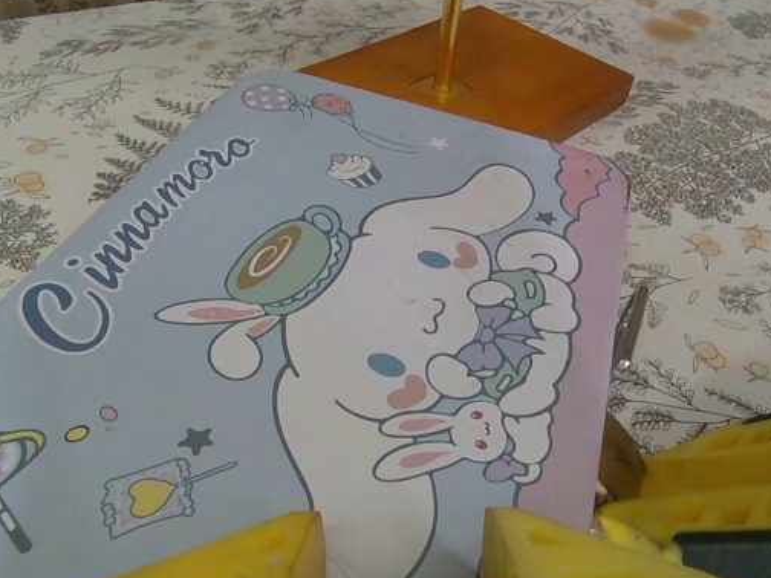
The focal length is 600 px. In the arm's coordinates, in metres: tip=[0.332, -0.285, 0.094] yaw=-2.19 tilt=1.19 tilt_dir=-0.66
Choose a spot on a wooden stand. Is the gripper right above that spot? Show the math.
Wooden stand: at (520, 80)
Spot straight below the gripper: (398, 562)
Gap right in the image ≈ 0.076 m
Gap up in the image ≈ 0.286 m
Image right, in the arm's axes = (cos(yaw), sin(yaw)) = (cos(-2.19), sin(-2.19)) = (-0.580, -0.814)
Image up, in the arm's axes = (-sin(yaw), cos(yaw)) = (0.814, -0.580)
Move = gap right × image right + gap up × image up = 0.076 × (-0.580, -0.814) + 0.286 × (0.814, -0.580) = (0.189, -0.228) m
Goal = tip + move = (0.332, -0.285) + (0.189, -0.228) = (0.521, -0.513) m
Distance to move = √(0.189² + (-0.228)²) = 0.296 m
Lined up (within 0.02 m)? 0.296 ≥ 0.02, so no
